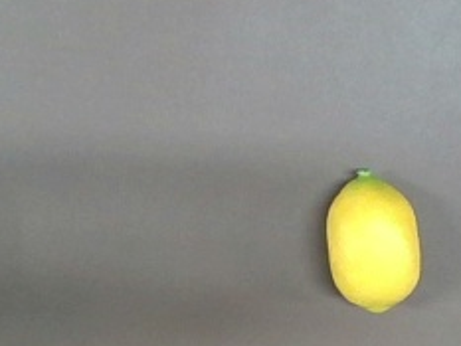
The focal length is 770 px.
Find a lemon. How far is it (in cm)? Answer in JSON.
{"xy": [374, 238], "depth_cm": 46.9}
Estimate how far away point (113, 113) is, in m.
0.52
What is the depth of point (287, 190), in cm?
52.8
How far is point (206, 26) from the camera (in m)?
0.51
